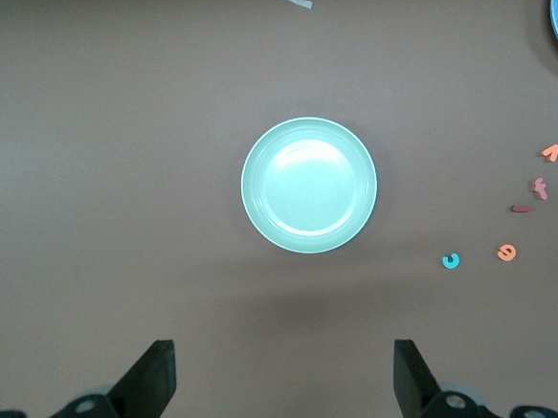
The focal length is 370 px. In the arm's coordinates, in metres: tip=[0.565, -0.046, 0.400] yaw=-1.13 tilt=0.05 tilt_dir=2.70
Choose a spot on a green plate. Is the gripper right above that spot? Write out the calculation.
Green plate: at (309, 174)
Where the gripper would land: (312, 218)
Error right in the image: about -0.003 m
Error up in the image: about 0.064 m
Image right, in the arm's axes = (cos(yaw), sin(yaw)) = (cos(-1.13), sin(-1.13)) = (0.427, -0.904)
Image up, in the arm's axes = (-sin(yaw), cos(yaw)) = (0.904, 0.427)
Move = error right * image right + error up * image up = -0.003 * (0.427, -0.904) + 0.064 * (0.904, 0.427) = (0.057, 0.030) m
New position = tip + move = (0.565, -0.046) + (0.057, 0.030) = (0.622, -0.016) m
Length of the move = sqrt(0.057^2 + 0.030^2) = 0.064 m
Lined up (within 0.02 m)? 0.064 >= 0.02, so no
